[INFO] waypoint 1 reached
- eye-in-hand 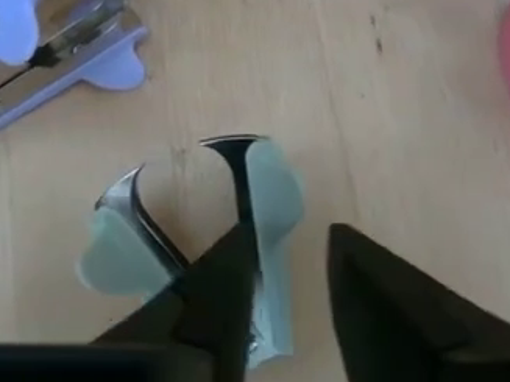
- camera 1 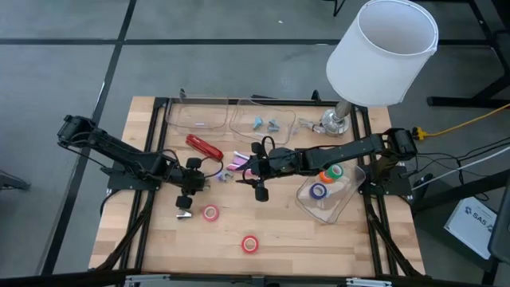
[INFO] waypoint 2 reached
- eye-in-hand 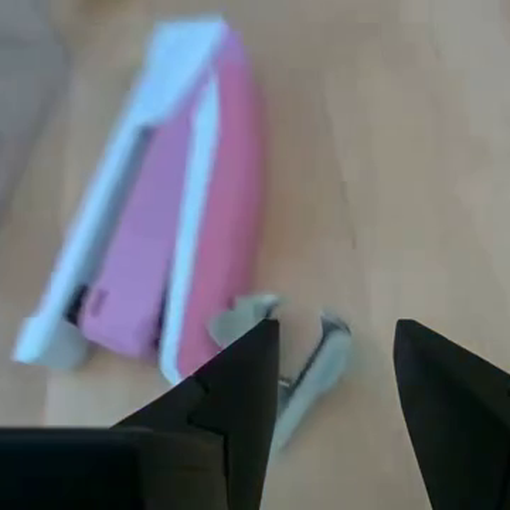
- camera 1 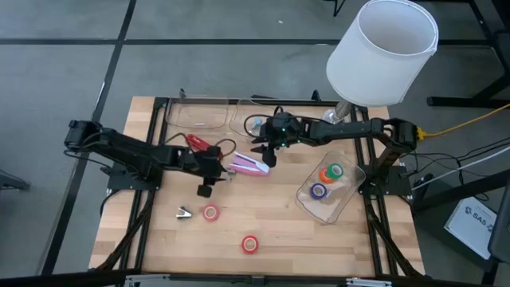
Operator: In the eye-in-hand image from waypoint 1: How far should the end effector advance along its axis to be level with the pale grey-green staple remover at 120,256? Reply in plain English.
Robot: Depth-wise, along the approach, the pale grey-green staple remover at 120,256 lies in front of the fingers by 2.0 centimeters.
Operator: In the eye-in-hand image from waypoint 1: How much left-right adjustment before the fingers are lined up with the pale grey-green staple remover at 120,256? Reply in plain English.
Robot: The lateral shift required before the jaws line up with the pale grey-green staple remover at 120,256 is 4.2 centimeters to the left.
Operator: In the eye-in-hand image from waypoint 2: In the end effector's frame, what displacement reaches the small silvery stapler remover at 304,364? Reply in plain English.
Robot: The move that takes the tool tip to the small silvery stapler remover at 304,364, in its own frame, is 0.6 centimeters to the left, 4.2 centimeters down and 5.4 centimeters forward.
